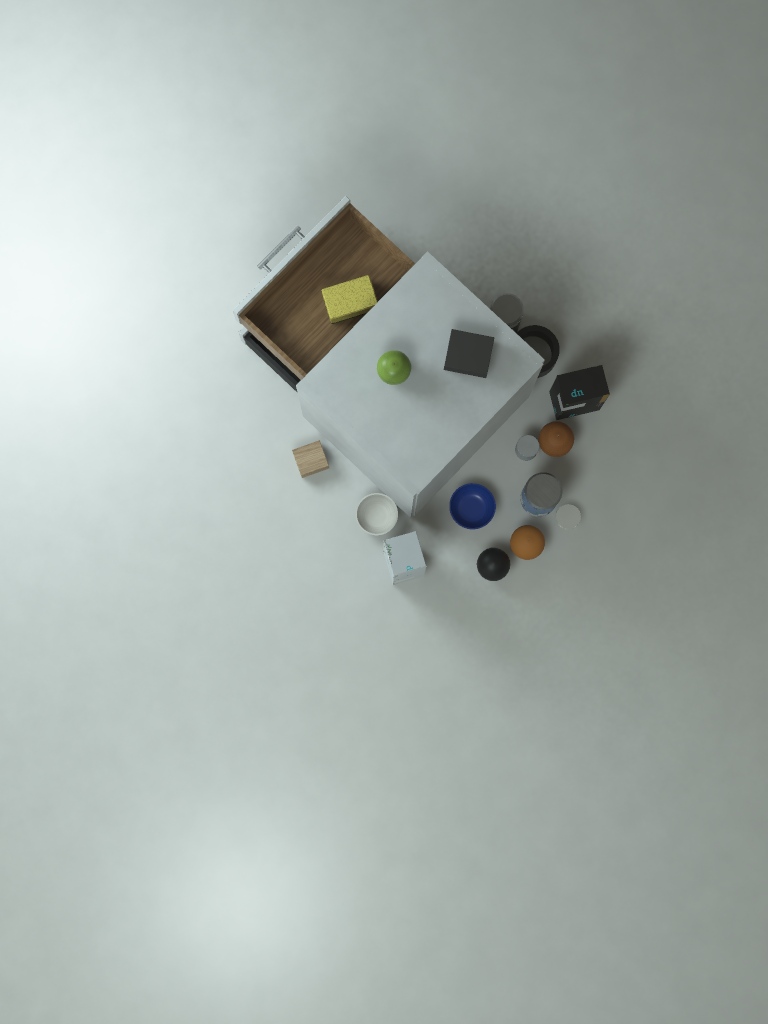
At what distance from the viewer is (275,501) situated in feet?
11.508

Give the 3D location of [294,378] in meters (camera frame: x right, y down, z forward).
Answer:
(-0.181, -0.270, 3.522)

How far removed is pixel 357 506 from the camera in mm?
3481

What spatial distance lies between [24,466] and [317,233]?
2.539 feet

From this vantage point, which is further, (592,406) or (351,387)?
(592,406)

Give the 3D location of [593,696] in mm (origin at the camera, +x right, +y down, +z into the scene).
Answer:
(415, 366, 3458)

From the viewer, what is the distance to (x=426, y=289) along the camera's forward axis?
3253 mm

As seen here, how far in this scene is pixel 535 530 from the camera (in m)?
3.447

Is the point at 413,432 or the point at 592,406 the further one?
the point at 592,406

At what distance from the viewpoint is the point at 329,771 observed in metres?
3.436

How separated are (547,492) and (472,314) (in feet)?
1.297

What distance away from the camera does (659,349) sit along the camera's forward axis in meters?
3.552

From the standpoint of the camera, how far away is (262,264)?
3.310 meters

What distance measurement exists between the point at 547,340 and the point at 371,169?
0.511 m

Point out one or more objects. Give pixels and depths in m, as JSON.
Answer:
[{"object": "sponge", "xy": [349, 299], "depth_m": 3.304}]

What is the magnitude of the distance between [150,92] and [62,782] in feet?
4.672

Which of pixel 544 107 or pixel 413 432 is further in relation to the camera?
pixel 544 107

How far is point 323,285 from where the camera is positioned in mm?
3349
